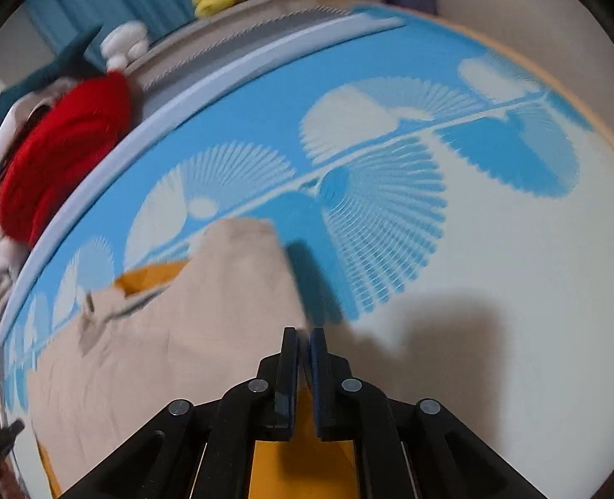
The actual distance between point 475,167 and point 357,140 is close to 0.136 m.
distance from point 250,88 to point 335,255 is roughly 0.393 m
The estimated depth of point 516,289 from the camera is 0.160 m.
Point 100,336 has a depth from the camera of 0.232 m.
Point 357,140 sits 0.273 m from the camera.
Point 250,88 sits 0.413 m from the camera.
